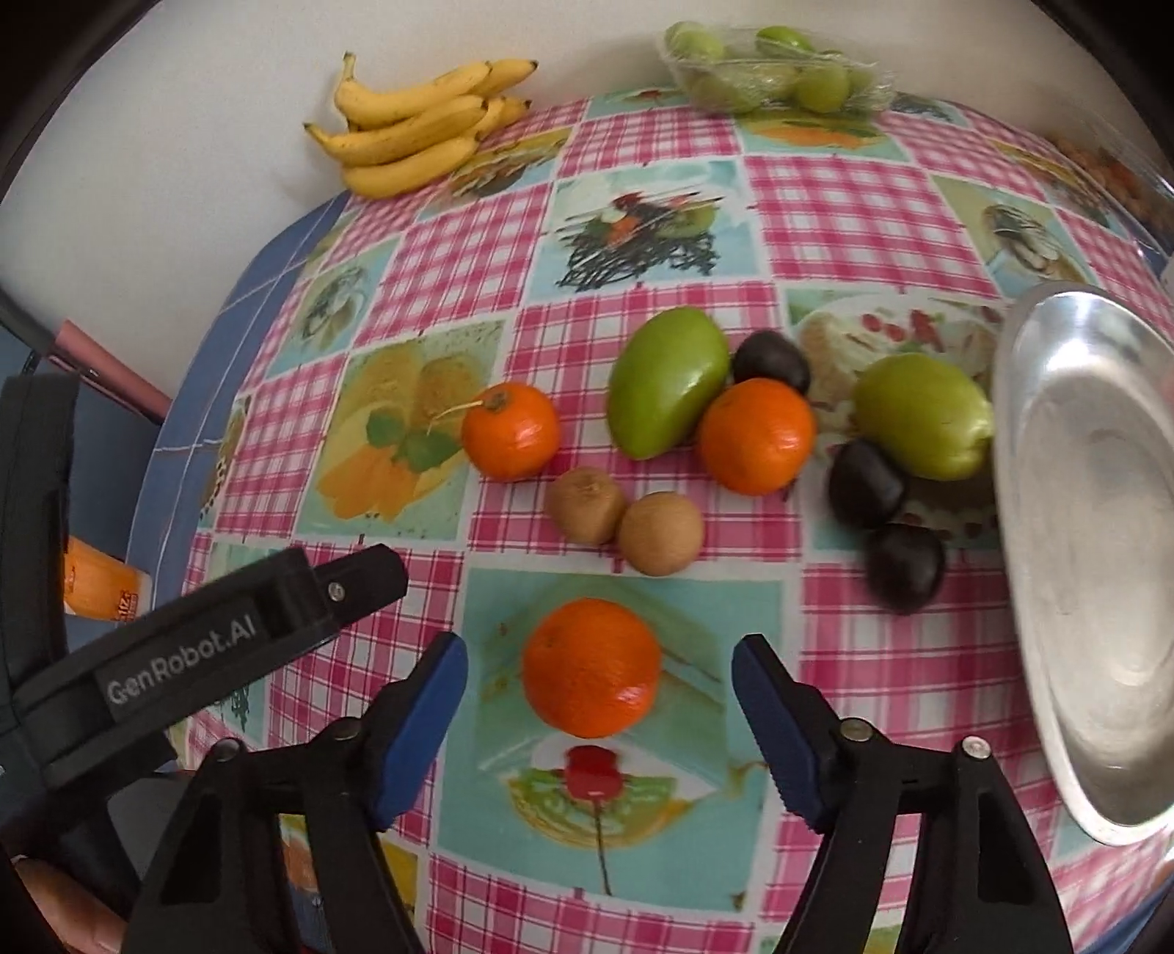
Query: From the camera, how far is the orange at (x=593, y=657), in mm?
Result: approx. 115 mm
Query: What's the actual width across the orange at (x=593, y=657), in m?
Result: approx. 0.038 m
